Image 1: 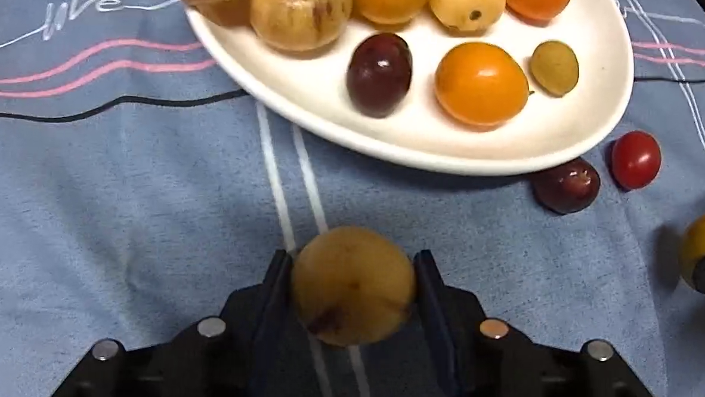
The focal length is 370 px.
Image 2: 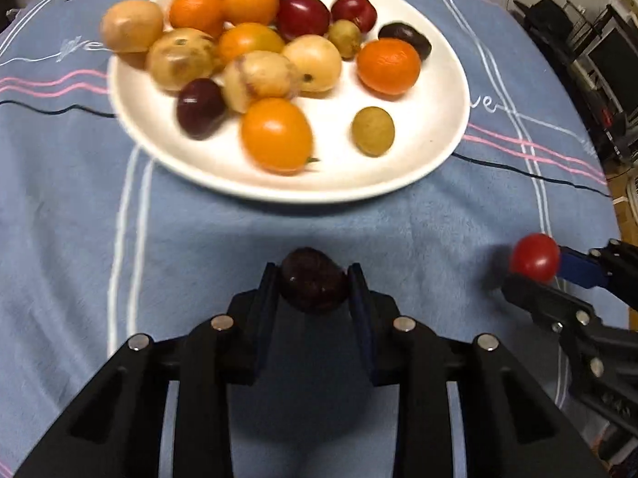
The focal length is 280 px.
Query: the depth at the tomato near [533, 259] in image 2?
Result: That's 0.104 m.
